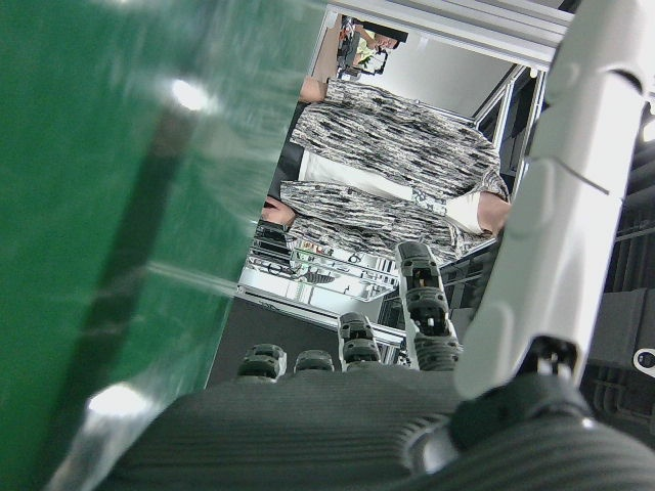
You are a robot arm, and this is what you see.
closer: point 31,337 or point 129,321 ... point 31,337
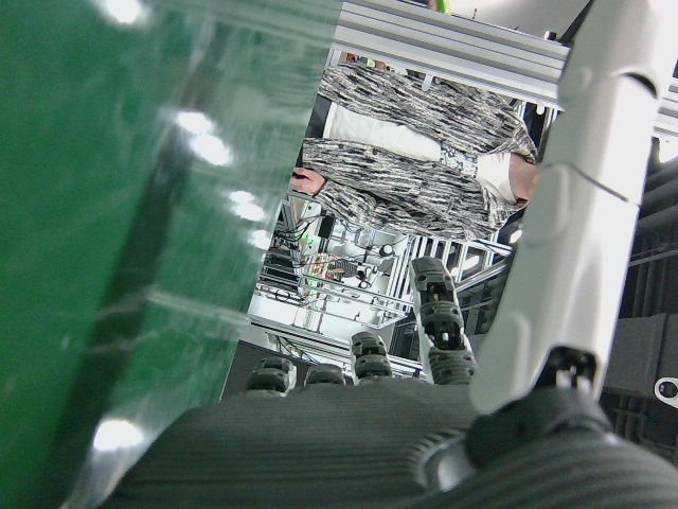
closer: point 66,475 or point 417,24 ... point 66,475
